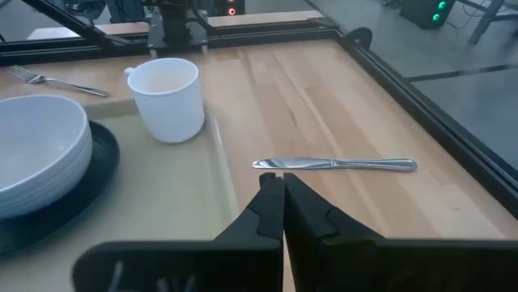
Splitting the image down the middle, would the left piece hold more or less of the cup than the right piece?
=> More
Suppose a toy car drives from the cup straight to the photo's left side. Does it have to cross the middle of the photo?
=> No
